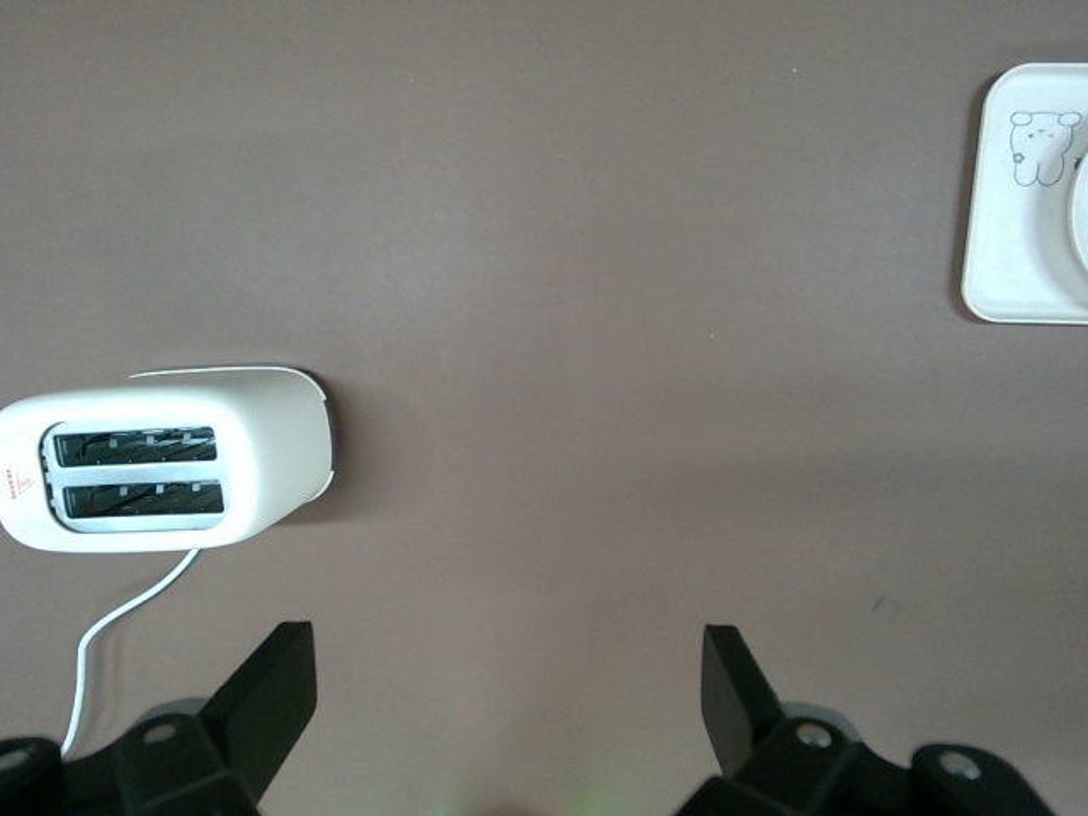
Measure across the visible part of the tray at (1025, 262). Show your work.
Physical span ~ 22.3 cm
Edge pixels: (1025, 65), (1025, 322)
Span in pixels = 322 - 65 = 257 px
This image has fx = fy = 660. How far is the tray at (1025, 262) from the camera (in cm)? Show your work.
Depth = focal length * physical span / span in pixels = 660 * 22.3 / 257 = 57.3 cm
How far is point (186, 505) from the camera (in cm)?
54.3
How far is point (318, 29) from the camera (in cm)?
59.5
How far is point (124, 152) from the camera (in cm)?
61.9
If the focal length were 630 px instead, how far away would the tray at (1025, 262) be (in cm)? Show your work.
Depth = focal length * physical span / span in pixels = 630 * 22.3 / 257 = 54.7 cm
